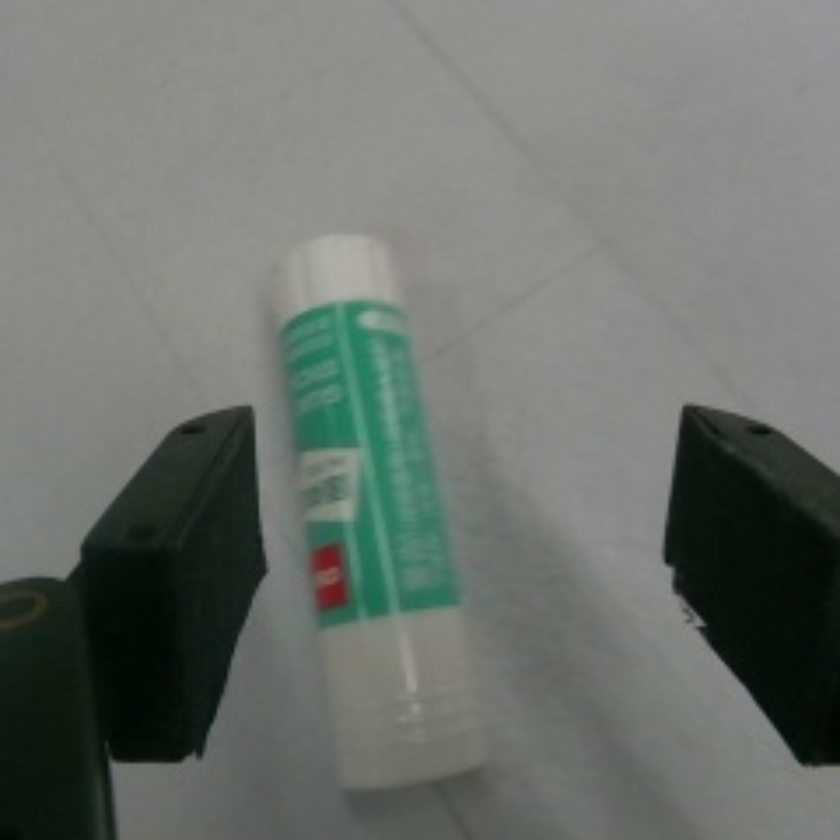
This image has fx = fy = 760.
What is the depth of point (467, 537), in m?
0.151
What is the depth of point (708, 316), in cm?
16.0
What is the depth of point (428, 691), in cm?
12.4
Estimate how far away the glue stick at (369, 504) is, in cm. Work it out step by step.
True size ~ 9.6 cm
Edge pixels: (325, 241), (416, 783)
Apparent size = sqrt((416 - 325)**2 + (783 - 241)**2) = 550 px
Depth = focal length * true size / apparent size = 760 * 9.6 / 550 = 13.3 cm
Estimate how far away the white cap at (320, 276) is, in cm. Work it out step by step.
True size ~ 2.1 cm
Edge pixels: (279, 285), (389, 264)
Apparent size = sqrt((389 - 279)**2 + (285 - 264)**2) = 112 px
Depth = focal length * true size / apparent size = 760 * 2.1 / 112 = 14.2 cm
